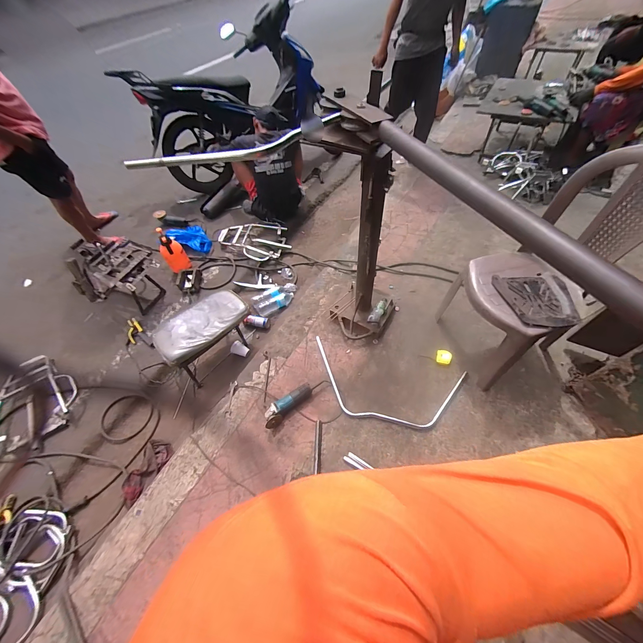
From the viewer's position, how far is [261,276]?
2.034 metres

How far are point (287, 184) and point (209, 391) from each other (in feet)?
5.146

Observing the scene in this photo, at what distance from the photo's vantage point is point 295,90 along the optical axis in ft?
7.562

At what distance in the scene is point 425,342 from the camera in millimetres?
1461

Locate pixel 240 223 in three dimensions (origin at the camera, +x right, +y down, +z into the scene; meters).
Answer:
(-0.680, -0.825, 2.363)

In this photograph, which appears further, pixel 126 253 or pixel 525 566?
pixel 126 253

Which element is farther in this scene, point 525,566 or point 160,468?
point 160,468

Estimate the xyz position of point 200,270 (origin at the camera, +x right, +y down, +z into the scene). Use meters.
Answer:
(-0.869, -0.368, 2.010)

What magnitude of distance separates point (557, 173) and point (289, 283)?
2.115 meters

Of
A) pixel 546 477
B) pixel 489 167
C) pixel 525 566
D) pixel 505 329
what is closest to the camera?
pixel 525 566

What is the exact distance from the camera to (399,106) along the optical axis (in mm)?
2184

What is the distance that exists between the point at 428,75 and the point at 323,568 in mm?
2824

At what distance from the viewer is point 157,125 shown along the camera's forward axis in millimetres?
2066

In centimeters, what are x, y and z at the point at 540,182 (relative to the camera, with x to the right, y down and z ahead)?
(159.6, -100.9, 204.4)

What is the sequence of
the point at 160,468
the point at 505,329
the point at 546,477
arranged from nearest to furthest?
the point at 546,477
the point at 505,329
the point at 160,468

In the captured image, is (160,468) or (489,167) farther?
(489,167)

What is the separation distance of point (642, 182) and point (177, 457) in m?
1.989

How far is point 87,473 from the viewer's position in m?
1.394

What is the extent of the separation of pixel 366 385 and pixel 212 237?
167.1 centimetres

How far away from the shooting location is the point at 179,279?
1.957 m

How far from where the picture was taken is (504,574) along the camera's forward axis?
140 mm

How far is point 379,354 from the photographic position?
1464mm

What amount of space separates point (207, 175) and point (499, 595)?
294.6cm
